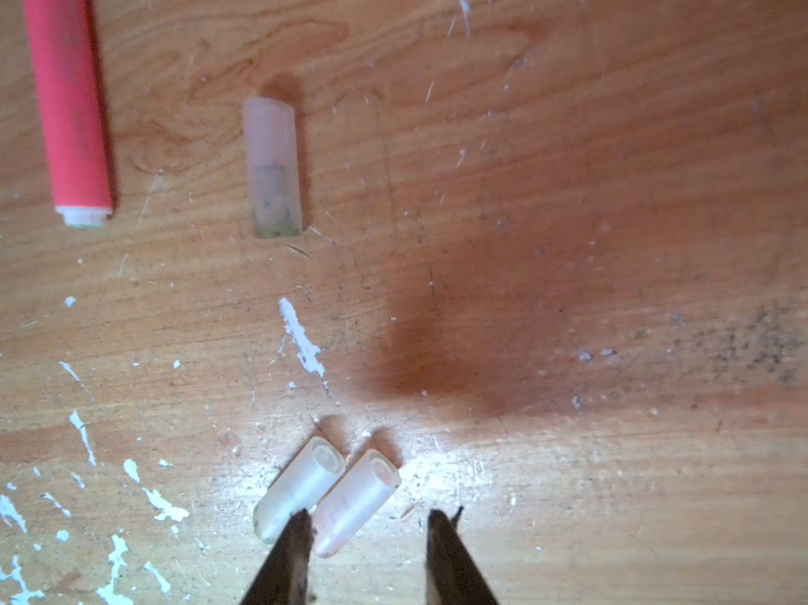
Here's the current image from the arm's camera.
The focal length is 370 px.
Measured against the pink pen at pixel x=69, y=108, the outer cap at pixel x=298, y=486 falls to the right in the image.
The photo shows the pink pen at pixel x=69, y=108, relative to the inner cap at pixel x=359, y=497, on the left.
Vertical direction in the photo, the pink pen at pixel x=69, y=108 to the outer cap at pixel x=298, y=486: down.
Looking at the image, the inner cap at pixel x=359, y=497 is positioned relative to the pink pen at pixel x=69, y=108 in this vertical direction: down.
